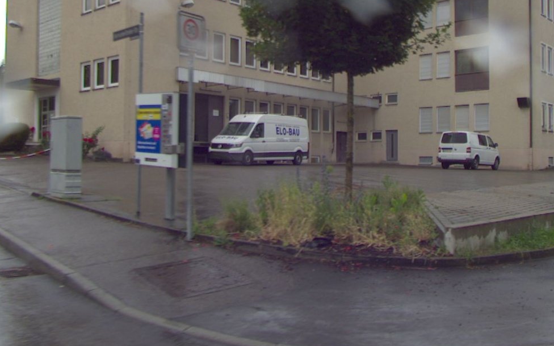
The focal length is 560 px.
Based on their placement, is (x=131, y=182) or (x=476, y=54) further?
(x=476, y=54)

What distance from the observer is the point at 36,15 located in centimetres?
3016

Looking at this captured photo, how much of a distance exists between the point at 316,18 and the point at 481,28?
98.0 feet

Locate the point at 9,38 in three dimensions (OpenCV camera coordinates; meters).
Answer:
(-15.60, -7.58, 32.37)

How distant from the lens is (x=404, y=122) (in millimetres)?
38151

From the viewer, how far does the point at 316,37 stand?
792cm

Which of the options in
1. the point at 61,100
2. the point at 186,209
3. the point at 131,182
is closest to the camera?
the point at 186,209

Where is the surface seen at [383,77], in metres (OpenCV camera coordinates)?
(7.44, -6.46, 39.17)

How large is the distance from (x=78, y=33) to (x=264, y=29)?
72.3 ft

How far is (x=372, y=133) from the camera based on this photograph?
40.0 metres

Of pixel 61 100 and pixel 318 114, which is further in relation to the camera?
pixel 318 114

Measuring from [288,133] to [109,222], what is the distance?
21.6 metres

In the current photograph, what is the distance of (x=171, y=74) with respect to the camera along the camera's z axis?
86.0ft

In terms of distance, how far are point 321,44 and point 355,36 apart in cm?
49

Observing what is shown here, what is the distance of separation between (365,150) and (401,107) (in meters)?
4.03

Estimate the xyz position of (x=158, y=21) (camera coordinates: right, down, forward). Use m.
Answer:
(-5.49, -6.70, 25.56)

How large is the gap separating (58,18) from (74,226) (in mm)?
23988

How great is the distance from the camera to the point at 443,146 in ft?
98.9

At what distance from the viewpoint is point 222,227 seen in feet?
24.3

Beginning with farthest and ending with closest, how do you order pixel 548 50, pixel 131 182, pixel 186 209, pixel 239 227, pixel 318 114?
pixel 318 114 → pixel 548 50 → pixel 131 182 → pixel 186 209 → pixel 239 227

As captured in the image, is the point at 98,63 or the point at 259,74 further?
the point at 259,74

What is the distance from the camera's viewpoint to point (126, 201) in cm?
1010

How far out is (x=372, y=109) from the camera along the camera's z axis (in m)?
39.8
